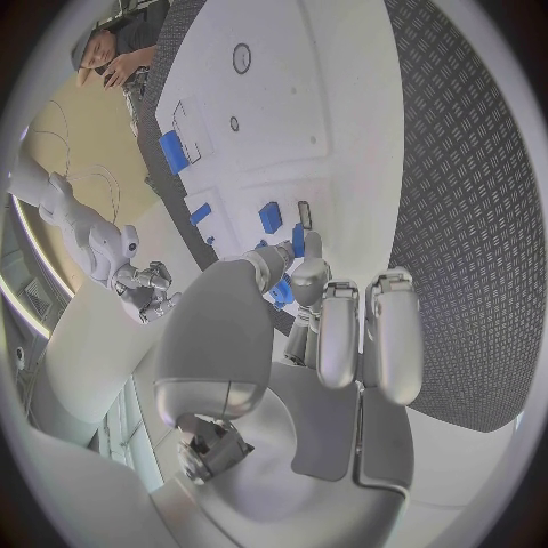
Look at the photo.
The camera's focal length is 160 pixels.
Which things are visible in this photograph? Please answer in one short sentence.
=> A grey robotic hand, another robotic arm, several blue pieces, a pale table with a dark textured border, and a person are visible.
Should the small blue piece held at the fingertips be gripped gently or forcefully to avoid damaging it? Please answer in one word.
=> Gently
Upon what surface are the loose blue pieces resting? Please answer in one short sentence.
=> The loose blue pieces are resting on the white tabletop.
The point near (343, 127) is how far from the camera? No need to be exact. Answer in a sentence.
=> It's about 77 mm away.
